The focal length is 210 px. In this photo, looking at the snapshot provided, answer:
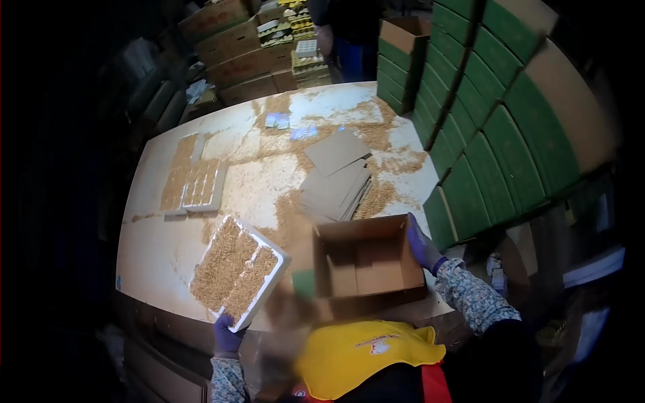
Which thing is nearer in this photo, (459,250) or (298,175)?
(459,250)

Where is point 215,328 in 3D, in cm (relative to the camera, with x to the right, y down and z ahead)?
(-24.1, 31.8, 37.7)

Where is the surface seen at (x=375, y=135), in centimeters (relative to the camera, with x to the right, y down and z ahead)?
(27.1, -27.3, 88.7)

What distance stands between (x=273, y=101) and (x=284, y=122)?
0.657 feet

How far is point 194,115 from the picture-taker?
199.5cm

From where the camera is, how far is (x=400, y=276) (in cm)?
59.1

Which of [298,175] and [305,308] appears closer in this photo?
[305,308]

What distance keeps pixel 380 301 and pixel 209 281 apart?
1.673 ft

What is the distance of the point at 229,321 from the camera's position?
1.297 feet

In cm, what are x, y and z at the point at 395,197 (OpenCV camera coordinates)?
(30.7, 0.6, 75.7)

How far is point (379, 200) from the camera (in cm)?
75.3

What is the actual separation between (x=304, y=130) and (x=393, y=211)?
55.7 cm

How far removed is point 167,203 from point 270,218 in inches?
23.10

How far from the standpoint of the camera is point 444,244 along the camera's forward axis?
0.553 meters

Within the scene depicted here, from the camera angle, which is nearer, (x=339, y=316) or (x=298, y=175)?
(x=339, y=316)

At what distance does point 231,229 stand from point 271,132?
668 millimetres

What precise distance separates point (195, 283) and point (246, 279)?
151 millimetres

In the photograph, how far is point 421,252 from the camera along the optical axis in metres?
0.428

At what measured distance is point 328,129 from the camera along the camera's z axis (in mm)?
935

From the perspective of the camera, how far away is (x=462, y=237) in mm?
467

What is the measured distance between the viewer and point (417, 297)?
0.572m
